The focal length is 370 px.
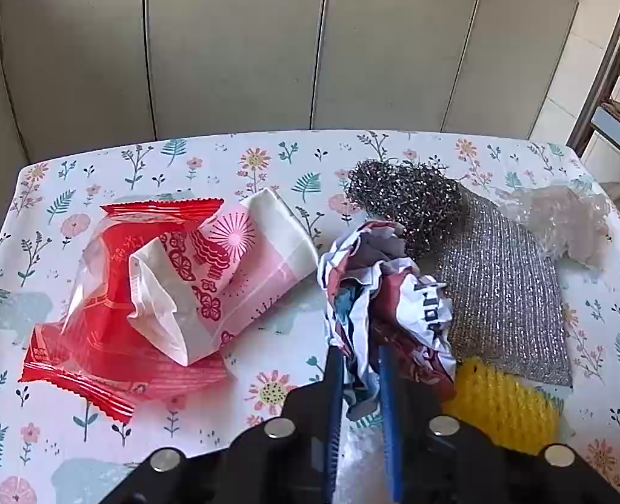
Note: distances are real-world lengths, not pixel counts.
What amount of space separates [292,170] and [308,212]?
44 mm

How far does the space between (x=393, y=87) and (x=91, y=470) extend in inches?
38.91

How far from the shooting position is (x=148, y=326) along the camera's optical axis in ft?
0.477

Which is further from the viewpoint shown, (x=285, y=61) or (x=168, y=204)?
(x=285, y=61)

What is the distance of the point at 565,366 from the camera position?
15.7cm

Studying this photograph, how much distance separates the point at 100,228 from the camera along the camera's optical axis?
15.5 centimetres

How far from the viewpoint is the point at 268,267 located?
175 millimetres

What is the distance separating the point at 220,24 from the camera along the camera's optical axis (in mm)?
694

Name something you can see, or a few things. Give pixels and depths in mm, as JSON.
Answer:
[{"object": "crumpled printed paper wad", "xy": [390, 299], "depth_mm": 128}, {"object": "steel-wool ball", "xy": [403, 202], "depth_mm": 187}, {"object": "glittery scouring cloth", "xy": [499, 299], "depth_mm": 182}]

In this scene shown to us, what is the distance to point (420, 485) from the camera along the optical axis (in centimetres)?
6.2

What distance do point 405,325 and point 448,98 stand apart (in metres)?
1.013

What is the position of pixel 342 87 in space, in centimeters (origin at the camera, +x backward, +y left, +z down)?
(-87.3, -7.1, -41.1)

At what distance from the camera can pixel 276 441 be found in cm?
7.4

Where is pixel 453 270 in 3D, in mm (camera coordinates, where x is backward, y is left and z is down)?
(-195, -79, 10)

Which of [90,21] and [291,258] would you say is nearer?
[291,258]

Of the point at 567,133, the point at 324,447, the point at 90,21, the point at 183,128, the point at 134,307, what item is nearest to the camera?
the point at 324,447

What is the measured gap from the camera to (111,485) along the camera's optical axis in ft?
0.368

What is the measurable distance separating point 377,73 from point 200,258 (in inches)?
33.88
